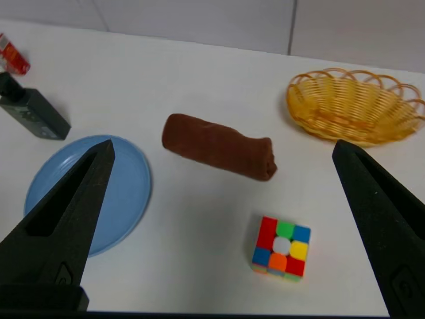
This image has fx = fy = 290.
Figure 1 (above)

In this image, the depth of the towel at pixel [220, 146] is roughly 0.40 m.
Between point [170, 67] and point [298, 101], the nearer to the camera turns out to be point [298, 101].
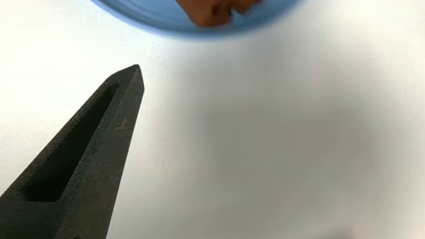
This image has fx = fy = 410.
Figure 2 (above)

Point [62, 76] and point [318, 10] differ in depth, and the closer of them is point [62, 76].
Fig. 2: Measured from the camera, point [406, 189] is 0.30 m away.
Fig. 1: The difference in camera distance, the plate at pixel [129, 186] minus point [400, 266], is 0.36 m.
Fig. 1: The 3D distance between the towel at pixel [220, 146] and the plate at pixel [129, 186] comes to 0.16 m.
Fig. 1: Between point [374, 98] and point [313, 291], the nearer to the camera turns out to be point [313, 291].
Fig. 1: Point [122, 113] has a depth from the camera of 0.52 m.
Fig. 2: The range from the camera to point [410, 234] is 0.30 m.
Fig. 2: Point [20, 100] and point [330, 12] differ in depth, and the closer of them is point [20, 100].
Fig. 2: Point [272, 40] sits 0.30 m from the camera.
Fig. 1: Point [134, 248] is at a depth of 0.39 m.
